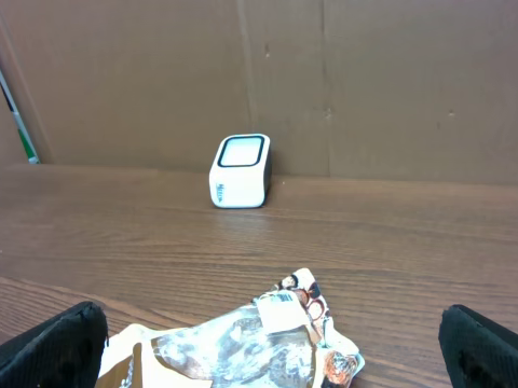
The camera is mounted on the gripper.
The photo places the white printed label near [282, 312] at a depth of 12 inches.
